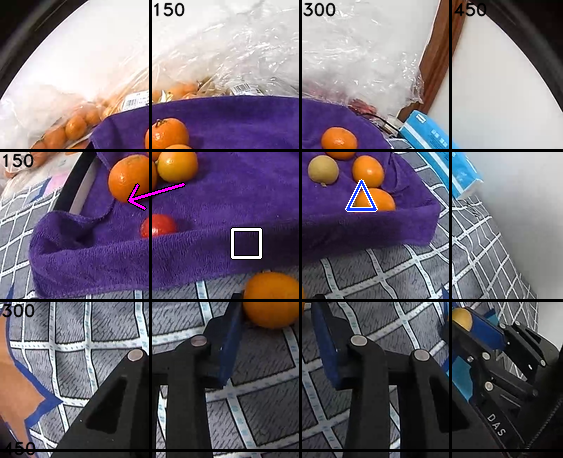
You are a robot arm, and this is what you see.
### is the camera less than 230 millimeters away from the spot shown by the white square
Yes

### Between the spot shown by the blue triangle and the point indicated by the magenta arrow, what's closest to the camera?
point indicated by the magenta arrow

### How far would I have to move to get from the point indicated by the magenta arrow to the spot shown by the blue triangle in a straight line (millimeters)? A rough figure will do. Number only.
182

